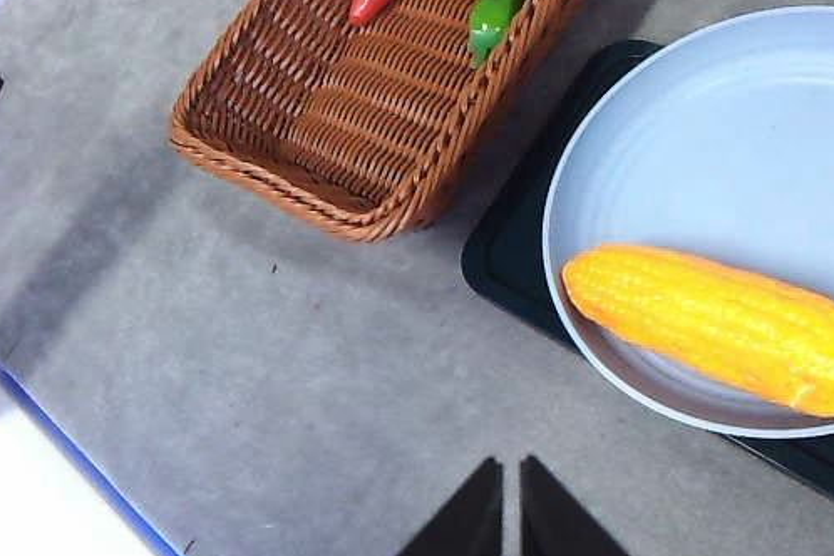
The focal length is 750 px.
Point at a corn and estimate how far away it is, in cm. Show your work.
Location: (774, 340)
Opposite edges: (708, 374), (743, 271)
Span in pixels = sqrt((743 - 708)^2 + (374 - 271)^2) = 109 px
Physical span: about 4.3 cm
Depth = focal length * physical span / span in pixels = 750 * 4.3 / 109 = 29.6 cm
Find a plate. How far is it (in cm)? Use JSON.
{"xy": [831, 149], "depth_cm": 34.4}
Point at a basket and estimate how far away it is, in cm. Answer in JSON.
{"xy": [350, 124], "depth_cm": 46.0}
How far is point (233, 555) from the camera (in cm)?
38.5
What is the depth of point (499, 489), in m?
0.105
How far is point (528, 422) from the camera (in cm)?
35.4
